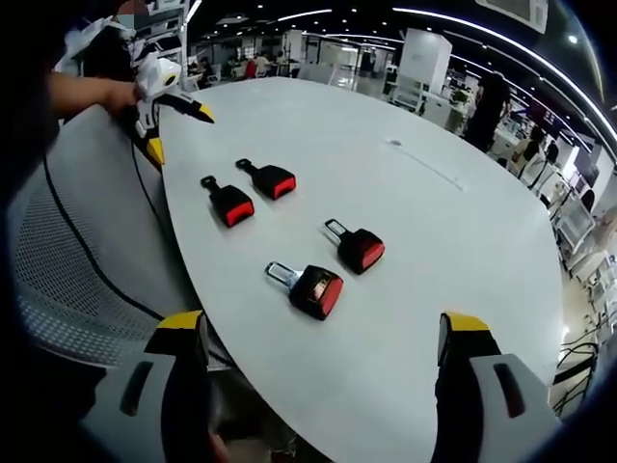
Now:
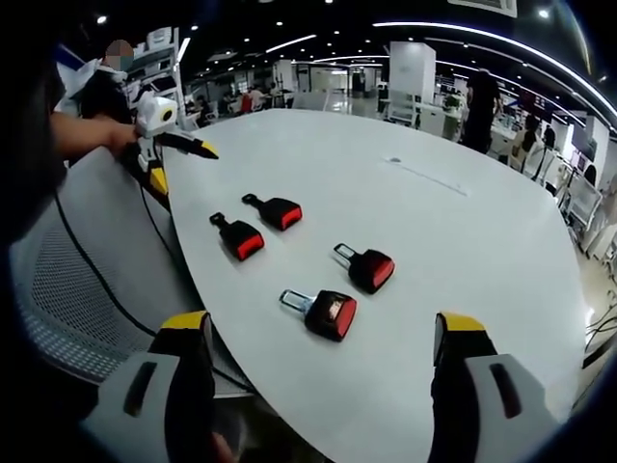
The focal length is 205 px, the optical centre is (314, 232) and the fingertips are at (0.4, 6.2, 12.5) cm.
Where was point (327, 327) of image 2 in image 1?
[312, 304]
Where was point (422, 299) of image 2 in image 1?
[409, 287]
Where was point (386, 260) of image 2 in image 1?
[376, 242]
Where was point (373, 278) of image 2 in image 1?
[362, 259]
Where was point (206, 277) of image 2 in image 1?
[192, 242]
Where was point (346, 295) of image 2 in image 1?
[333, 273]
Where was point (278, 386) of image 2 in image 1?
[257, 361]
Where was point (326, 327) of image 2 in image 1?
[310, 304]
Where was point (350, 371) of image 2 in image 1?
[331, 352]
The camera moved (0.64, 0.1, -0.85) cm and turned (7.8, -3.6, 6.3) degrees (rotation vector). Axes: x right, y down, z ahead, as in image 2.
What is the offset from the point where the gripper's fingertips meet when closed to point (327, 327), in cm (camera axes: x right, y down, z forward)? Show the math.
In image 1: (312, 304)
Lens distortion: small
With the camera's turn undone = (312, 304) rotated by (-7.8, 3.6, -6.3) degrees = (335, 336)
Disparity in y = 336 - 327 = 9 px, too small to triangulate
Depth by eye ≈ 20.9 cm
Right of the camera ≈ 1.5 cm
Down from the camera ≈ 10.5 cm
Offset = (right, down, depth) - fingertips = (1.5, 10.5, 20.9) - (0.4, 6.2, 12.5) = (1.1, 4.3, 8.4) cm
Between the fingers? no
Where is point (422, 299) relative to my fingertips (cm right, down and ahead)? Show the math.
In image 1: (409, 287)
Lens distortion: too large to triangulate
Depth by eye ≈ 24.5 cm
Right of the camera ≈ 15.0 cm
Down from the camera ≈ 9.3 cm
Offset = (right, down, depth) - fingertips = (15.0, 9.3, 24.5) - (0.4, 6.2, 12.5) = (14.6, 3.1, 12.0) cm
Between the fingers? no
